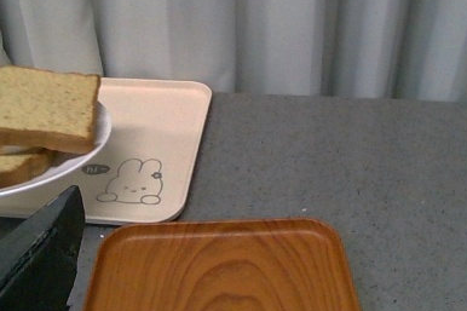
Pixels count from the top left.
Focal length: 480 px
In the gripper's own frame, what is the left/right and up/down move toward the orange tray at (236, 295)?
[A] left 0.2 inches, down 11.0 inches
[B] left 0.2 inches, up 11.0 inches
A
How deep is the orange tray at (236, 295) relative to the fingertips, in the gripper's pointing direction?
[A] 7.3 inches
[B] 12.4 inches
A
